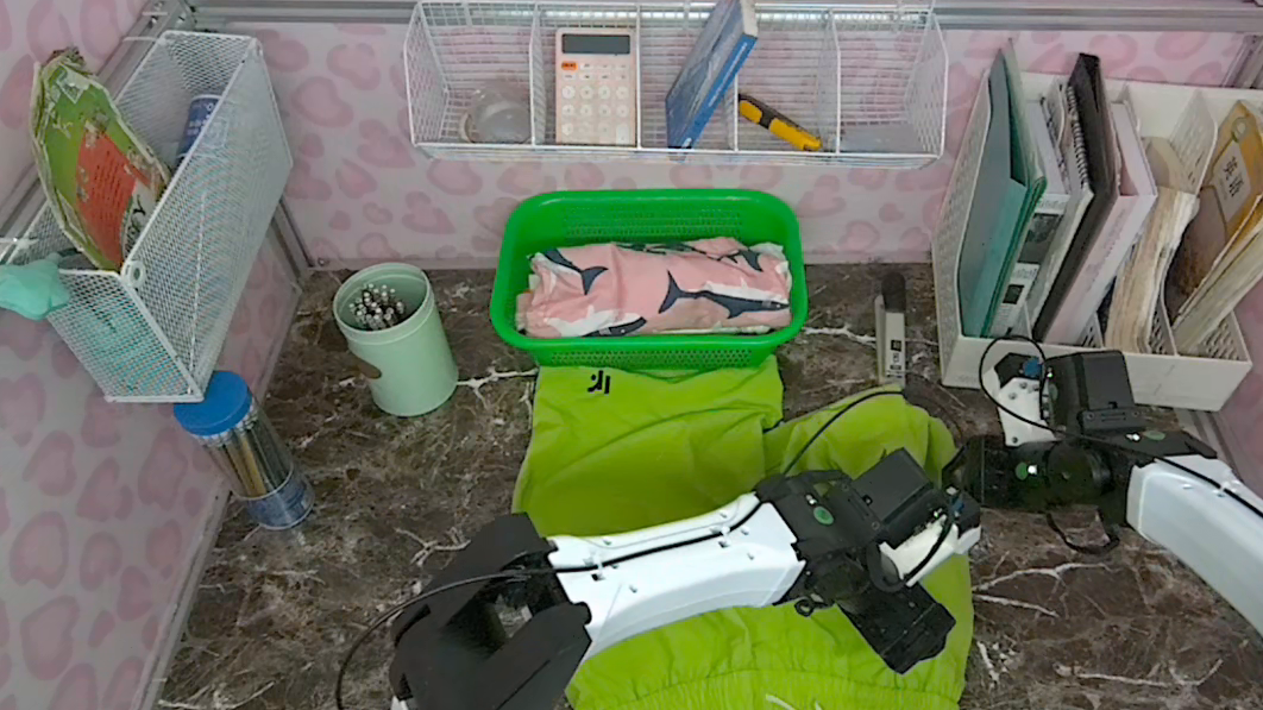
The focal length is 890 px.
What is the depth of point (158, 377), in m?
0.797
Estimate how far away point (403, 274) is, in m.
1.022
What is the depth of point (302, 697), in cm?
86.8
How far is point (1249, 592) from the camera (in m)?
0.525
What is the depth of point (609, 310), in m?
1.023
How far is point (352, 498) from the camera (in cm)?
100.6
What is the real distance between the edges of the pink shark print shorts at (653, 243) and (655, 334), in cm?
10.6
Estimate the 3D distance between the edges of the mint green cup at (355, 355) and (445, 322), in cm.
11.1
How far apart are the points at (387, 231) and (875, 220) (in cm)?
67.8
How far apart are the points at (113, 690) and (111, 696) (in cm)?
0.6
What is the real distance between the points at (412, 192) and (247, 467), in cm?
44.5
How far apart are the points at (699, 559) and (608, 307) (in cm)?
49.7
